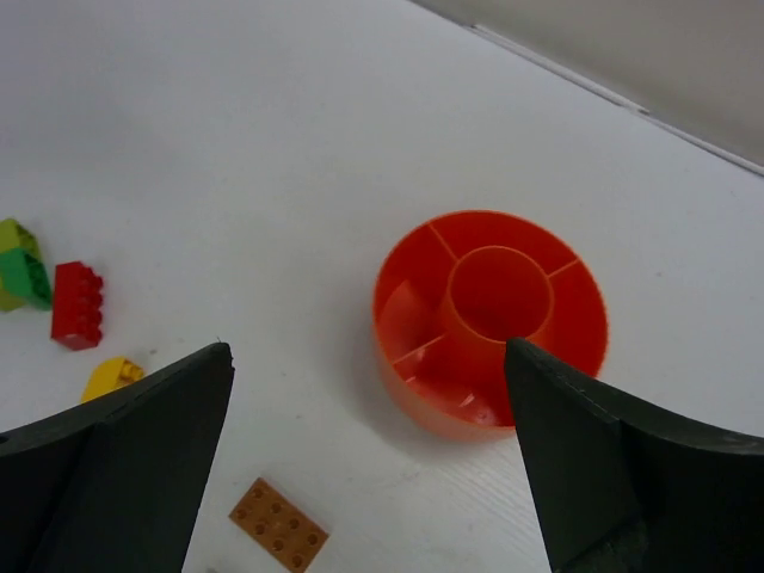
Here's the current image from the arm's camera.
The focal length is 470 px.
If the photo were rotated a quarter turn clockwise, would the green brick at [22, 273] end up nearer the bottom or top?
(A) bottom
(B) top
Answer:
B
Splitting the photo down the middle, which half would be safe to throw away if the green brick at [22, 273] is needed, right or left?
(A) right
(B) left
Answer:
A
